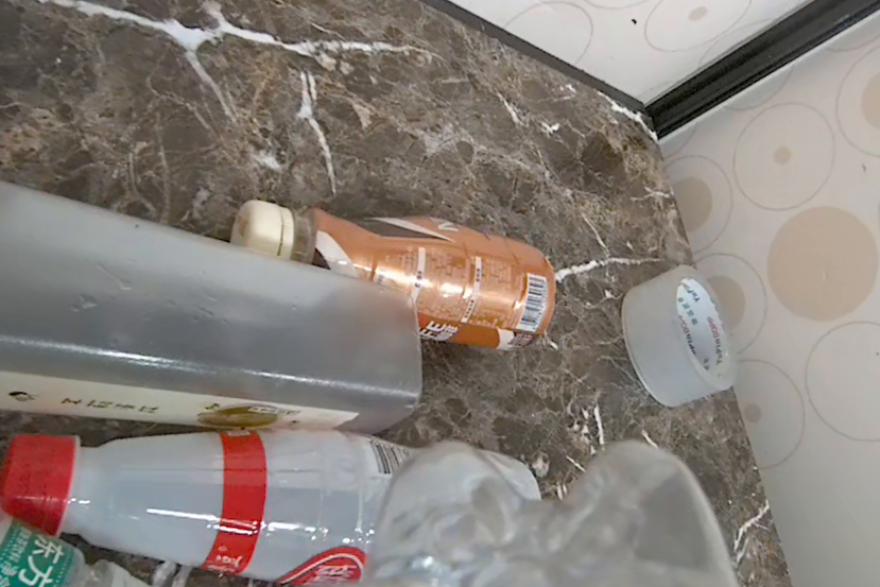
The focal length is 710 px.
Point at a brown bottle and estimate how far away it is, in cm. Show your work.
Pixel: (448, 280)
Edge pixels: (234, 221), (551, 313)
Size in pixels = sqrt((551 - 234)^2 + (313 - 221)^2) = 330 px
Physical size: about 16.4 cm
Depth = focal length * physical size / size in pixels = 710 * 16.4 / 330 = 35.3 cm
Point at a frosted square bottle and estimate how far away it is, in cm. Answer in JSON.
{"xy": [150, 305], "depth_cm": 23.4}
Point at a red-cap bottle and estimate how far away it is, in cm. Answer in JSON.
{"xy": [216, 493], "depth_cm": 24.1}
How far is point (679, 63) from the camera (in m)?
0.746
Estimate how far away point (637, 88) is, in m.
0.772
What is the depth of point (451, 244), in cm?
35.3
